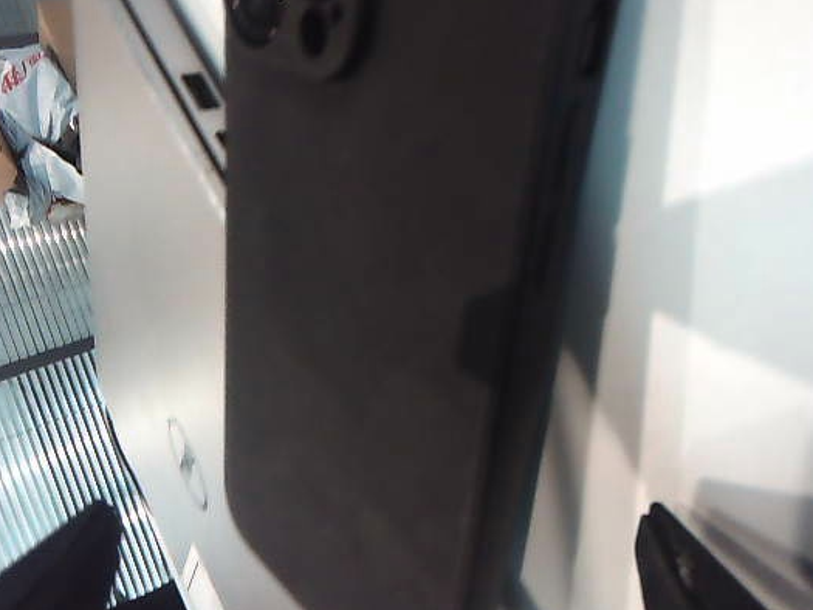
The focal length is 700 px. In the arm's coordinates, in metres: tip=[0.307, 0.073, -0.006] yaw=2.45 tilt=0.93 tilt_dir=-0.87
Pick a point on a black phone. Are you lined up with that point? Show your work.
Black phone: at (418, 28)
Going straight down, the gripper lands at: (504, 465)
Gap right in the picture ~ -0.023 m
Gap up in the picture ~ 0.062 m
Picture right, in the arm's axes = (cos(yaw), sin(yaw)) = (cos(2.45), sin(2.45)) = (-0.770, 0.638)
Picture up, in the arm's axes = (-sin(yaw), cos(yaw)) = (-0.638, -0.770)
Move = gap right * picture right + gap up * picture up = -0.023 * (-0.770, 0.638) + 0.062 * (-0.638, -0.770) = (-0.022, -0.062) m
Goal = tip + move = (0.307, 0.073) + (-0.022, -0.062) = (0.285, 0.011) m
Length of the move = sqrt((-0.022)**2 + (-0.062)**2) = 0.066 m
Lined up (within 0.02 m)? 0.066 >= 0.02, so no
